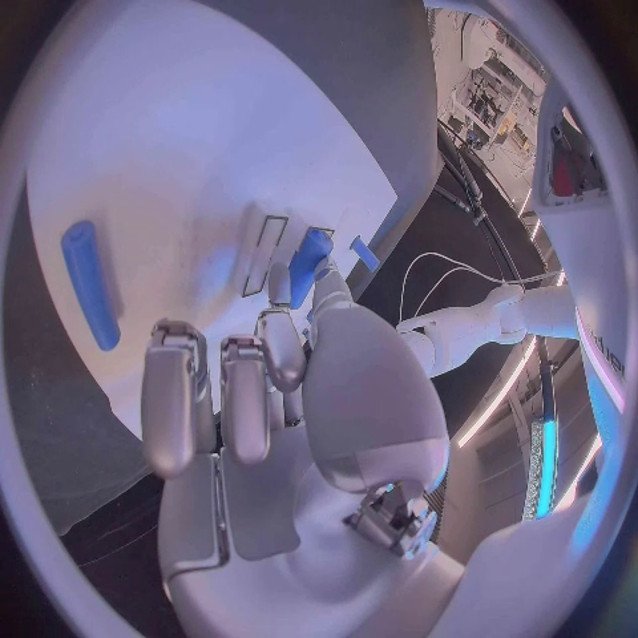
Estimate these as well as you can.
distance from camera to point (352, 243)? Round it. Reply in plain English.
It's roughly 24 centimeters from the lens.
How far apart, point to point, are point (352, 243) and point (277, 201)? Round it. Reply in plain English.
Around 16 centimeters.
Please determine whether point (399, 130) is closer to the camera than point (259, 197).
nope
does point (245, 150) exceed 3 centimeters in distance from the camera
yep
